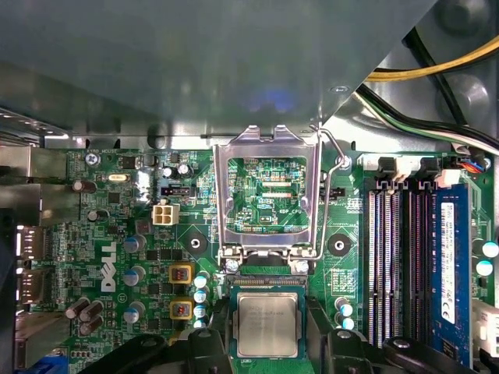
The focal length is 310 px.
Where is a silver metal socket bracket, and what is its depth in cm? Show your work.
Location: (238, 245)
Edges: (267, 138), (269, 254)
Span in the image = √((269 - 267)² + (254 - 138)²) = 116 px
True span ≈ 5.9 cm
Distance from the camera = focal length · true span / span in the image = 310 · 5.9 / 116 = 15.8 cm
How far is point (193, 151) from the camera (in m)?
0.164
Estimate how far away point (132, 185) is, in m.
0.164
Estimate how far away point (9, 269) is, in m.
0.110
